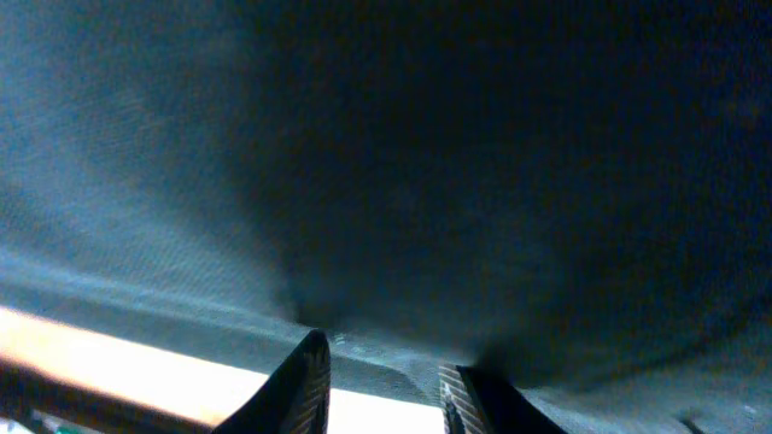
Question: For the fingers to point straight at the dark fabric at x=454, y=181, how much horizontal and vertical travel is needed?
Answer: Right: 1 cm / up: 5 cm.

